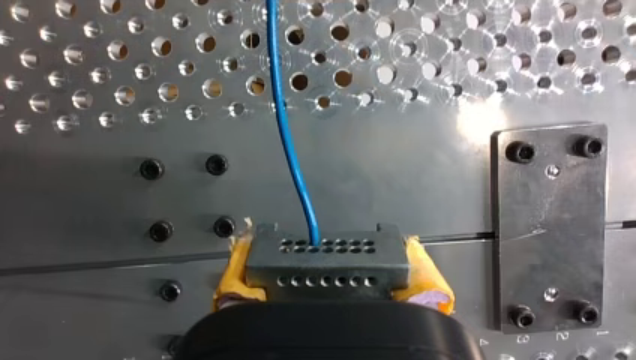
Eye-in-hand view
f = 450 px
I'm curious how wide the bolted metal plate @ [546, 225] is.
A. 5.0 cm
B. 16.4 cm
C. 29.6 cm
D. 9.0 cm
A
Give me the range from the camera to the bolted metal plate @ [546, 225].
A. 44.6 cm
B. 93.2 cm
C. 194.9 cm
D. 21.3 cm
D
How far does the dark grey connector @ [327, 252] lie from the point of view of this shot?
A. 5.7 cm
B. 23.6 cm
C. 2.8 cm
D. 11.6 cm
D
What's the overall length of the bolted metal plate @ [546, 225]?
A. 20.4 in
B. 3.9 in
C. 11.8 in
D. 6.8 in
B
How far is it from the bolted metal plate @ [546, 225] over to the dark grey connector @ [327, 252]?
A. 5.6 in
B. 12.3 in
A
